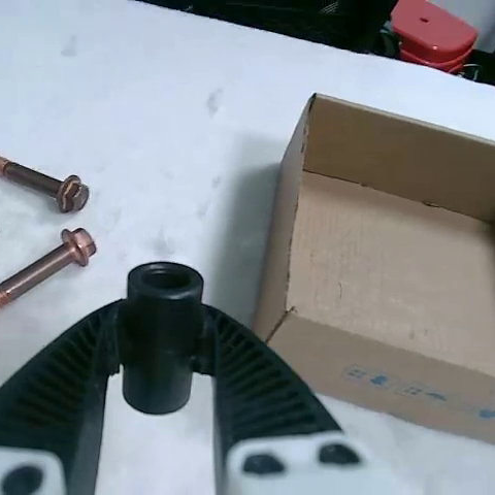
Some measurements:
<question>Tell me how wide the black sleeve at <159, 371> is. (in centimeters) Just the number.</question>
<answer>2.5</answer>
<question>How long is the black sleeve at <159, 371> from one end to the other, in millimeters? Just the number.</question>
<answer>41</answer>
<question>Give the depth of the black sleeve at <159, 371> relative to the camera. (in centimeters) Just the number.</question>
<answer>12.1</answer>
